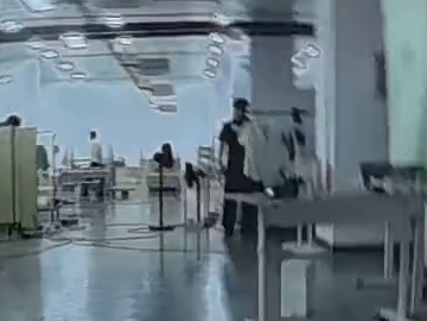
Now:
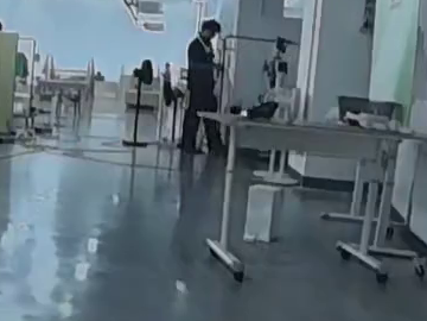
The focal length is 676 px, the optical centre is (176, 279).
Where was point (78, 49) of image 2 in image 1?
[97, 137]
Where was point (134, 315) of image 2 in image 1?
out of view
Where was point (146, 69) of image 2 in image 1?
[166, 152]
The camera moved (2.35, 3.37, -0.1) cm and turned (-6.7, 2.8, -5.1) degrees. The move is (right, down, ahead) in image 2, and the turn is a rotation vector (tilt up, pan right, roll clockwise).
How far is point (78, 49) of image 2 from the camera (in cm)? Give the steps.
Match in image 1: (97, 137)
Lens distortion: too large to triangulate
Depth by eye ≈ 659.3 cm
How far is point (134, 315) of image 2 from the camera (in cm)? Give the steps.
Match in image 1: out of view, so can't triangulate
Depth by eye ≈ 261.0 cm
